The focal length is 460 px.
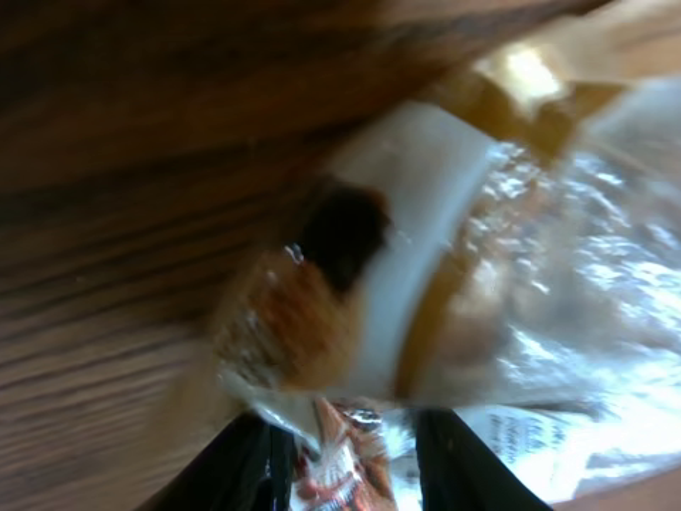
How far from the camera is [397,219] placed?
0.08 m

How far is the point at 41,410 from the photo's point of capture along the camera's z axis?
96 mm

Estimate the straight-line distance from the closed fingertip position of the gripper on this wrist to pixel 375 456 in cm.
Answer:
1.1

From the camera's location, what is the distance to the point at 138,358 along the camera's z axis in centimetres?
9.3

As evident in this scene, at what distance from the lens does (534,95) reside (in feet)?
0.24

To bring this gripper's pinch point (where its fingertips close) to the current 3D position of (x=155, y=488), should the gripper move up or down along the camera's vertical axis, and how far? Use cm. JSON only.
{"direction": "down", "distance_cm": 2.7}

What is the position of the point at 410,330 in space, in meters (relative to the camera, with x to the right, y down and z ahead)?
(0.013, 0.014, 0.086)

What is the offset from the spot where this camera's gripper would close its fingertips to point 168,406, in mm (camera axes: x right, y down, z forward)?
(-39, 0, 7)

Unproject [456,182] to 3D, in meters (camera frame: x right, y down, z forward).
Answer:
(0.019, -0.012, 0.076)

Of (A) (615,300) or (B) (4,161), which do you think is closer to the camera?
(B) (4,161)

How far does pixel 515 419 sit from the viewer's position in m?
0.10

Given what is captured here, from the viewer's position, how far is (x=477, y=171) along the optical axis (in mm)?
76

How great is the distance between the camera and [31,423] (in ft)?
0.32

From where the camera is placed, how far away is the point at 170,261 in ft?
0.27

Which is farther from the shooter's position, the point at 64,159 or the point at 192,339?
the point at 192,339

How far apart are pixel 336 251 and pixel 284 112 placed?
2.5cm

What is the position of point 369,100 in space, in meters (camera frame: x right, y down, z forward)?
(0.005, -0.024, 0.071)

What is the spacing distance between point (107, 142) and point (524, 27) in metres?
0.06

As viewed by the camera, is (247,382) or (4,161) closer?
(4,161)

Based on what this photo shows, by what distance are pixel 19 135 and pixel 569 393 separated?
0.11m

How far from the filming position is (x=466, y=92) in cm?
7.2

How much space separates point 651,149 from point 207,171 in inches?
2.98

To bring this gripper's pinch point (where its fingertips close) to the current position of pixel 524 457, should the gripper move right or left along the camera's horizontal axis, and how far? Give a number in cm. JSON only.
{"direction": "right", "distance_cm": 4.1}

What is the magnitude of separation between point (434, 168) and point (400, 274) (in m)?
0.02
